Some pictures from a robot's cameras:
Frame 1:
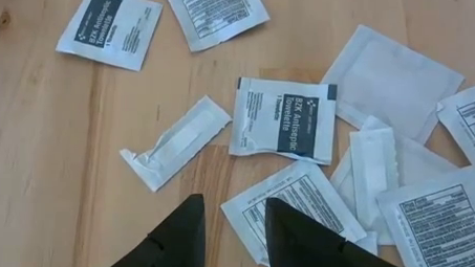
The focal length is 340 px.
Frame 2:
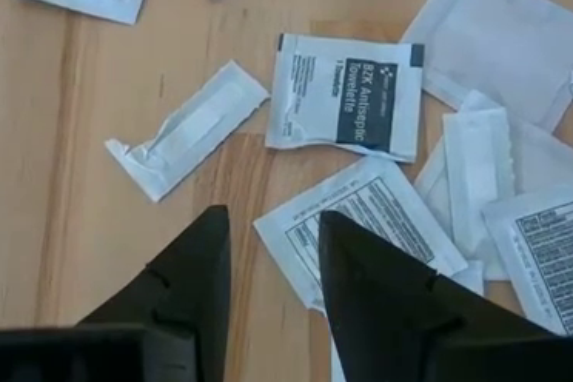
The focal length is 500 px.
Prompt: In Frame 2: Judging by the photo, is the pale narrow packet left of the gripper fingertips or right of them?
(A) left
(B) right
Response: A

